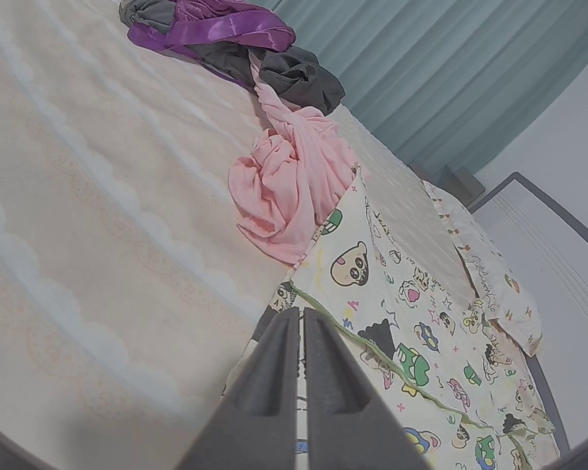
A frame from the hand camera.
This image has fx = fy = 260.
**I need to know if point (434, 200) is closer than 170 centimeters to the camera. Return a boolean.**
true

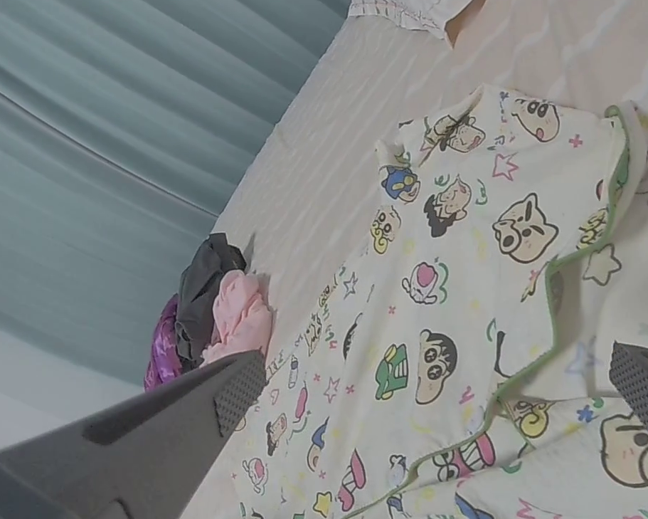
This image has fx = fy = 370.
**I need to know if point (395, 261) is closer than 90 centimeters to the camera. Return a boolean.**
true

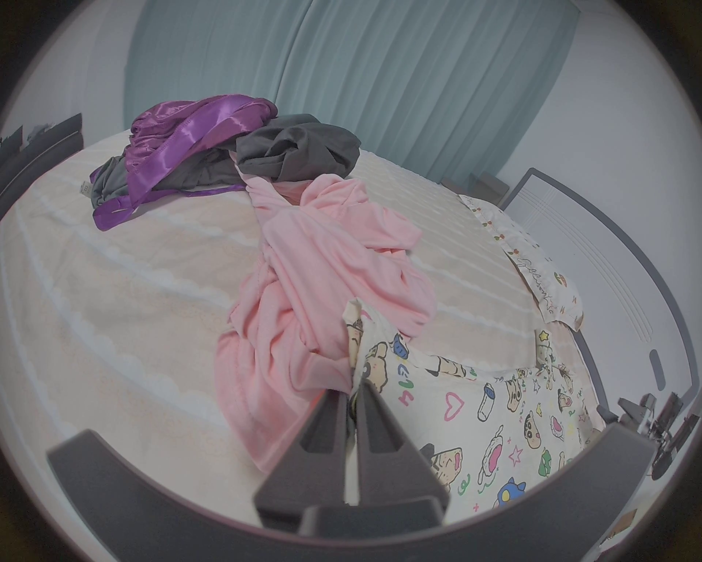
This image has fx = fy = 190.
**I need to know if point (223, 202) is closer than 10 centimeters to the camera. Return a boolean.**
false

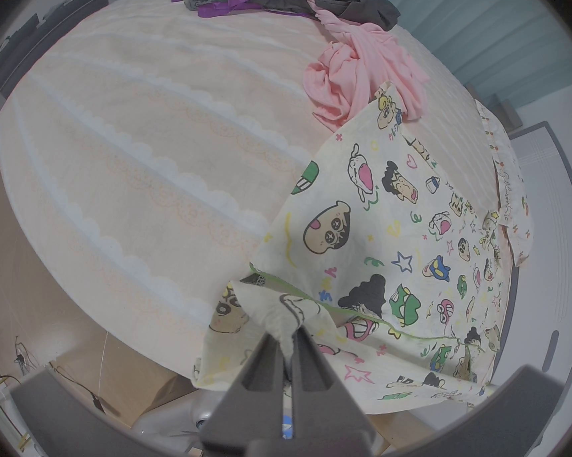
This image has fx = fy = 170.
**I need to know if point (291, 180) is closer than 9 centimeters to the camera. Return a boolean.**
false

